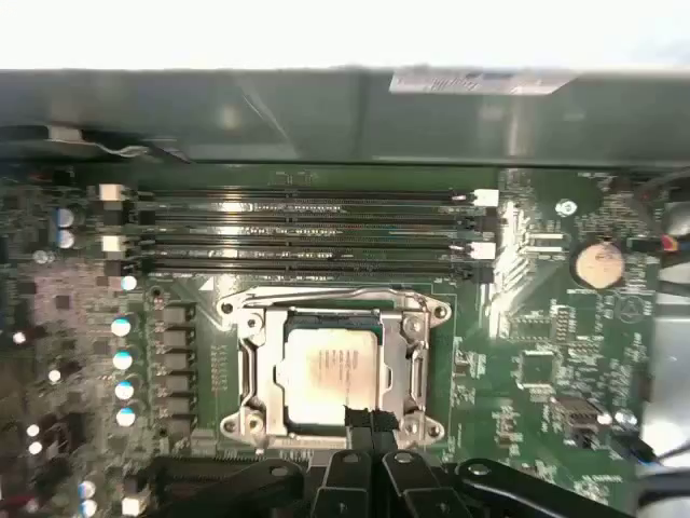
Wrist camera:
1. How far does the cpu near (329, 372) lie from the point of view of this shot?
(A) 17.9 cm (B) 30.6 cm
(A) 17.9 cm
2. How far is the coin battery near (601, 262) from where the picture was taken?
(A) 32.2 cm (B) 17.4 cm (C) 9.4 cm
(B) 17.4 cm
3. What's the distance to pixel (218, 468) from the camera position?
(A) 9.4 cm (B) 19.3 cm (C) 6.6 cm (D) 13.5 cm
(B) 19.3 cm
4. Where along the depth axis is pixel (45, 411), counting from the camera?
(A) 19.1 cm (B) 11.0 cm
(A) 19.1 cm
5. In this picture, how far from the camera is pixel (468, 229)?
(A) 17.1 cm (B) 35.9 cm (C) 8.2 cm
(A) 17.1 cm
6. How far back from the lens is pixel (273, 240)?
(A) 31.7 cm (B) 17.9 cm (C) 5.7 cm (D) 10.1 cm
(B) 17.9 cm
